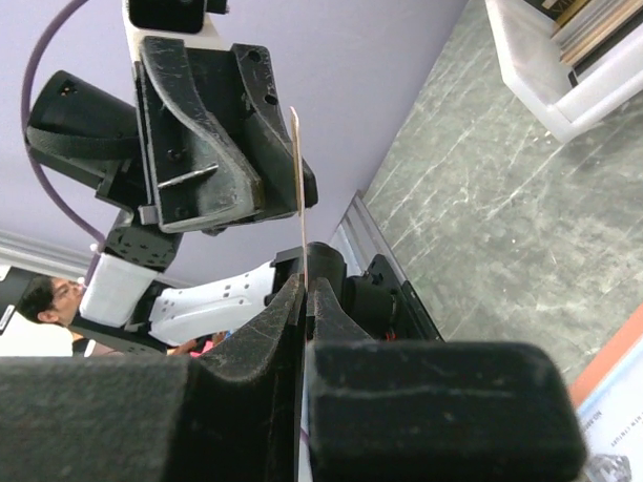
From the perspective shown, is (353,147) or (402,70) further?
(353,147)

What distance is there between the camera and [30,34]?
0.538 m

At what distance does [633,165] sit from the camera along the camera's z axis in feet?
0.921

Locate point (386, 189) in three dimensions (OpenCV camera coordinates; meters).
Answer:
(0.100, -0.080, 0.640)

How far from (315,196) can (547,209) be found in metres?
0.256

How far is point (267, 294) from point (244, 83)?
264 millimetres

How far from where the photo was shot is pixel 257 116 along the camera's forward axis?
20.6 centimetres

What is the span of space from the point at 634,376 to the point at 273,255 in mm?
617

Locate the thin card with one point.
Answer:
(297, 175)

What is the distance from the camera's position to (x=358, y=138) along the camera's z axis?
68.5 cm

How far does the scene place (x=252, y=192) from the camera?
15.6 centimetres

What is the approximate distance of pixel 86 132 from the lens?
0.262 meters

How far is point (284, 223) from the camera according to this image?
74.9cm

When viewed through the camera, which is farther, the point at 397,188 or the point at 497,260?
the point at 397,188

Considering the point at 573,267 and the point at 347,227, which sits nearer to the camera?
the point at 573,267

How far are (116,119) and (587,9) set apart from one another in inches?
14.81

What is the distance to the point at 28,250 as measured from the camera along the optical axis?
68.2 centimetres

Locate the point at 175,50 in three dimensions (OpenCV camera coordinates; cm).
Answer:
(-7.4, -9.7, 20.8)
